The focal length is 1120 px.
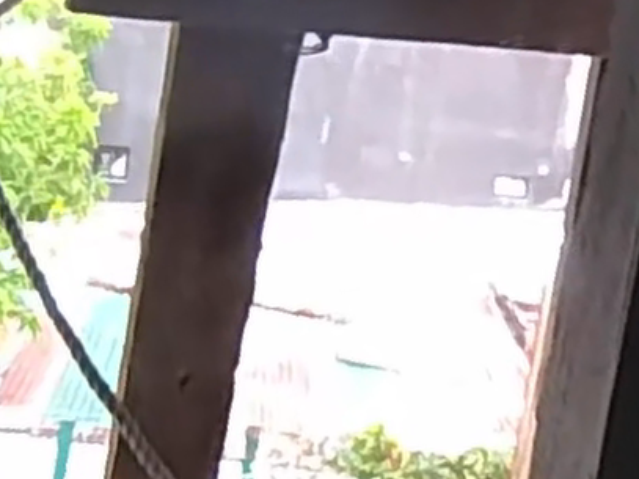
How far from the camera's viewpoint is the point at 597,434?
1.808 feet

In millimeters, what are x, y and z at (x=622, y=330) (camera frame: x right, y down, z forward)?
(141, 42, 532)

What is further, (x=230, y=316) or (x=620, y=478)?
(x=230, y=316)

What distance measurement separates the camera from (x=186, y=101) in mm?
735

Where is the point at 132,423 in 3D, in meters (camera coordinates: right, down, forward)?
(-0.129, 0.127, 0.769)

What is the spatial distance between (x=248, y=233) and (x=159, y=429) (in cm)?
15.2

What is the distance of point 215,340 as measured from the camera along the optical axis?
78.1 cm

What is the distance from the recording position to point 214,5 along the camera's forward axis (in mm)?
720

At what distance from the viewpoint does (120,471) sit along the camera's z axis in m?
0.784

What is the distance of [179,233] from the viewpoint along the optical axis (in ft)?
2.460

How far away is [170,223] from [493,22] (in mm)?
253

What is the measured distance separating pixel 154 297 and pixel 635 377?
340mm

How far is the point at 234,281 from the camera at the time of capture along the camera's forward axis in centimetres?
77.1

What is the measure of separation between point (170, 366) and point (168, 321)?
0.034 metres

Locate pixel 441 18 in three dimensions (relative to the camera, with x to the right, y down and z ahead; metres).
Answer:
(0.080, -0.145, 0.736)

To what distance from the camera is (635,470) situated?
54.9 centimetres

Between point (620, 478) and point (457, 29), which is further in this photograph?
point (457, 29)

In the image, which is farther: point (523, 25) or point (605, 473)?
point (523, 25)

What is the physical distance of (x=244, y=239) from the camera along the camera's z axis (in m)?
0.767

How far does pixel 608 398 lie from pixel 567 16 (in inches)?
12.22
